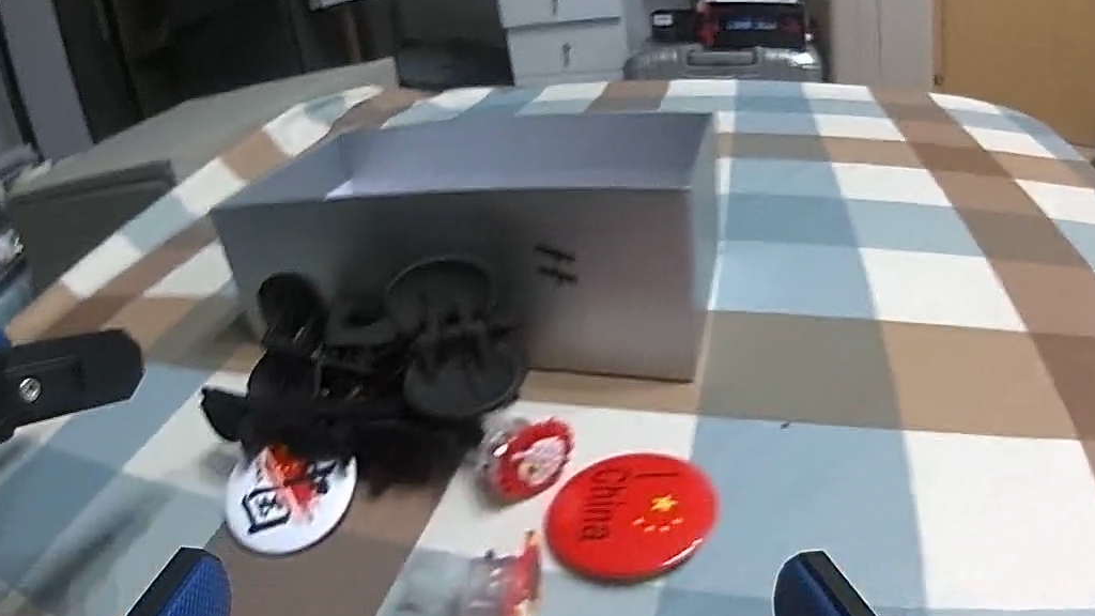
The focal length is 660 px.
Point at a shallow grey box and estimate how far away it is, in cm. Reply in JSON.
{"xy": [587, 217], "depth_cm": 18.3}
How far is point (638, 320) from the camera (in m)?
0.195
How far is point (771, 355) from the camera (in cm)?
20.9
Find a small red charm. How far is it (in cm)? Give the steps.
Location: (528, 459)
Endpoints: (481, 463), (570, 457)
Size in pixels = √((570 - 481)² + (463 - 457)²) = 89 px
True size ≈ 2.4 cm
Distance from the camera = focal length · true size / size in pixels = 660 · 2.4 / 89 = 17.8 cm
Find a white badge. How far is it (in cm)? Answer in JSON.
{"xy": [284, 502], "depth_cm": 17.5}
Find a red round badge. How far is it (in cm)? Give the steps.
Location: (641, 511)
Endpoints: (546, 517), (714, 517)
Size in pixels = 714 - 546 = 168 px
True size ≈ 4.1 cm
Distance from the camera = focal length · true size / size in pixels = 660 · 4.1 / 168 = 16.1 cm
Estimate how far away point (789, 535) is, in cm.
14.7
